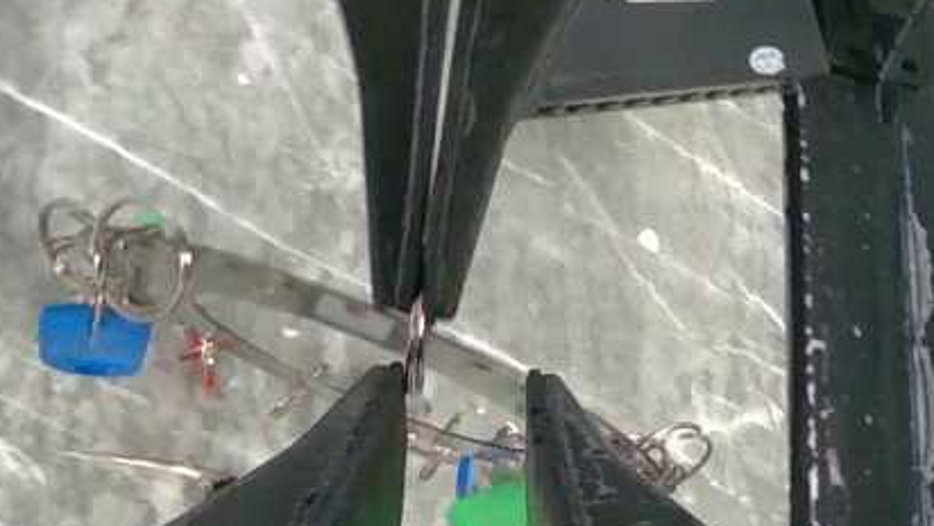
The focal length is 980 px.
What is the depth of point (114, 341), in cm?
33.6
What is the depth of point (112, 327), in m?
0.34
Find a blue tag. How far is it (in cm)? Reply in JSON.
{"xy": [105, 357], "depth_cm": 33.4}
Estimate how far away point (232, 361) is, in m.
0.35
